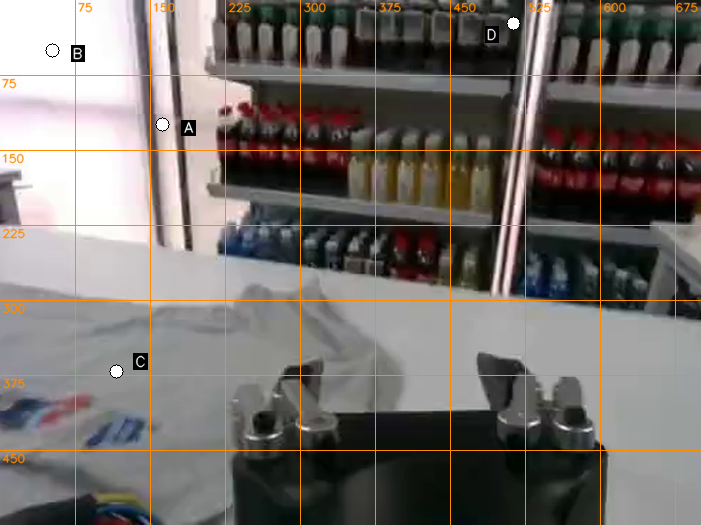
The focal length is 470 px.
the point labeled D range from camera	121 cm
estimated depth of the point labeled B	230 cm
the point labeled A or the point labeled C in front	The point labeled C
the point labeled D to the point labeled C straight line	124 cm
